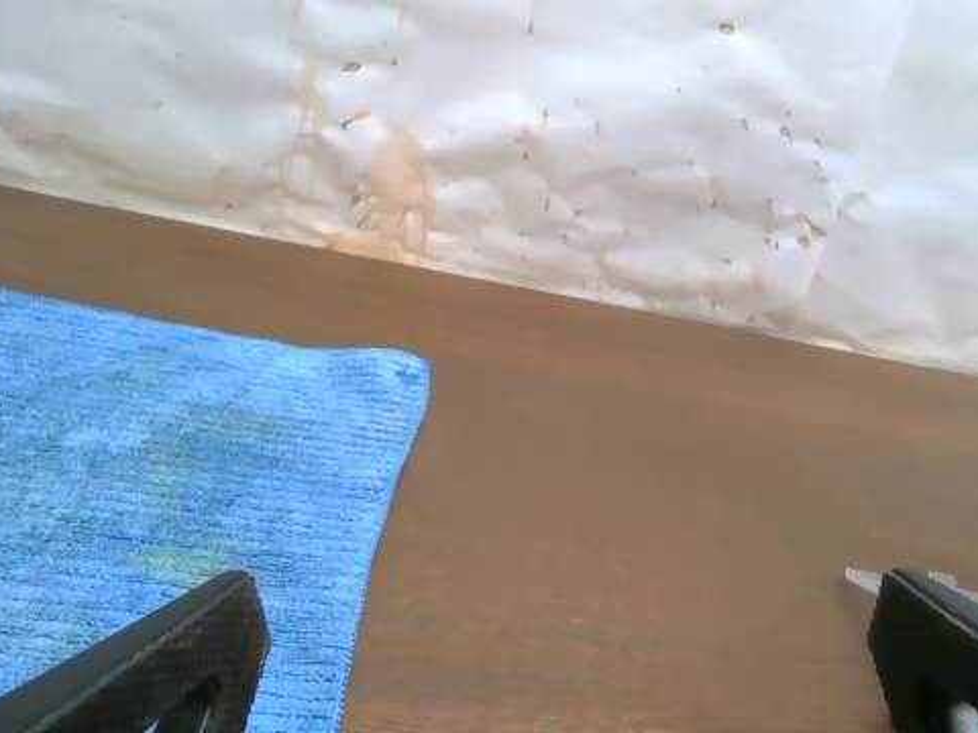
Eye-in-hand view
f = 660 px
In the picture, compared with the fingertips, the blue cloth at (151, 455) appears higher.
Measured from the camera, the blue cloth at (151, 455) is 33.4 cm away.
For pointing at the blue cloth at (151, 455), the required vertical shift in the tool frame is down.
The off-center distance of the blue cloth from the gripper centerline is 21.7 cm left.
